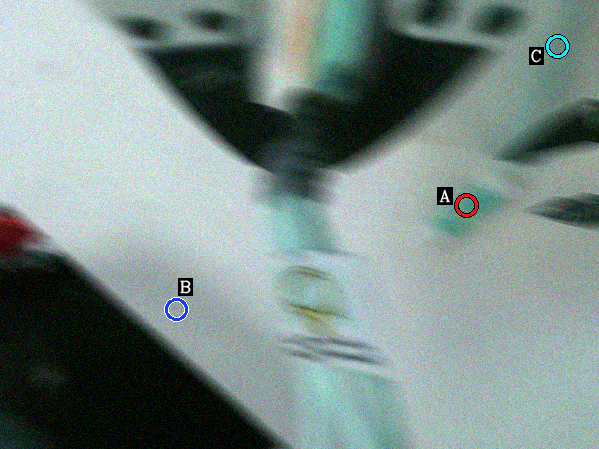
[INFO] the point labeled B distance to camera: 45.5 centimeters
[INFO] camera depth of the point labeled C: 30.1 centimeters
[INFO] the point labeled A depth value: 33.5 centimeters
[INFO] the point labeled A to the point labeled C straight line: 12.8 centimeters
